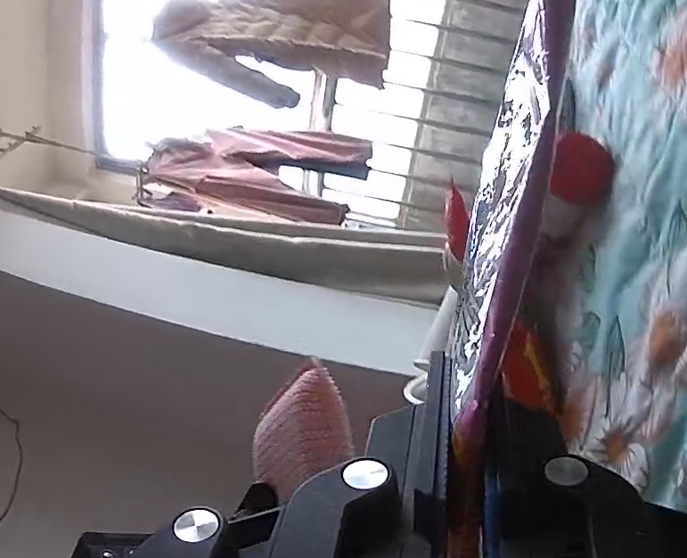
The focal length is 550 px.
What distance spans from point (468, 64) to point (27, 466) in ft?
7.927

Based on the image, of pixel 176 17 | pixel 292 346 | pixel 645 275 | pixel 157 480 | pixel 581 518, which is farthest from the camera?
pixel 176 17

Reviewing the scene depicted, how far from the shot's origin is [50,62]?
2595 millimetres

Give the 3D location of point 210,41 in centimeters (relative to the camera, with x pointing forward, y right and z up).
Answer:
(184.2, -51.8, 84.4)

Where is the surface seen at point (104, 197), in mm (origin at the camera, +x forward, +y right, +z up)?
(2818, -1340, 415)

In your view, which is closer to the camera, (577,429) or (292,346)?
(577,429)

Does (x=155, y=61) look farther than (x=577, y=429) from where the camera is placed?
Yes

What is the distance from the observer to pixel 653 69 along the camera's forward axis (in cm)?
19.9

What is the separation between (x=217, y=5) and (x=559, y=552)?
2284mm

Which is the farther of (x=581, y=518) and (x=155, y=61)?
(x=155, y=61)

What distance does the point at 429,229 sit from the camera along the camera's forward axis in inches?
109.40

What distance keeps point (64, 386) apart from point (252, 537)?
185.4cm

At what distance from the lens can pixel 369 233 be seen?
5.908 ft

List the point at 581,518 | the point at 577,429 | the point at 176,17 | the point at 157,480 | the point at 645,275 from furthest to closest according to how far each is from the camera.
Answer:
the point at 176,17, the point at 157,480, the point at 577,429, the point at 645,275, the point at 581,518

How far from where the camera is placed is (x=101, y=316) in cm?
147.5

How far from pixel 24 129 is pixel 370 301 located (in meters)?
2.227

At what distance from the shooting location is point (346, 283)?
1.697 m

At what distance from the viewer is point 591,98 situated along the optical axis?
28.0cm

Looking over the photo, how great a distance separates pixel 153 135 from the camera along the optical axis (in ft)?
9.182

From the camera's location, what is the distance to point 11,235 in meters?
1.635

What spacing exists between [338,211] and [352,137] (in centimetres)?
54.1

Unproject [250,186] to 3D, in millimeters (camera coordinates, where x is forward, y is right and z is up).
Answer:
(2139, -374, 356)

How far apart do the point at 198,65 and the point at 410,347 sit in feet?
4.146
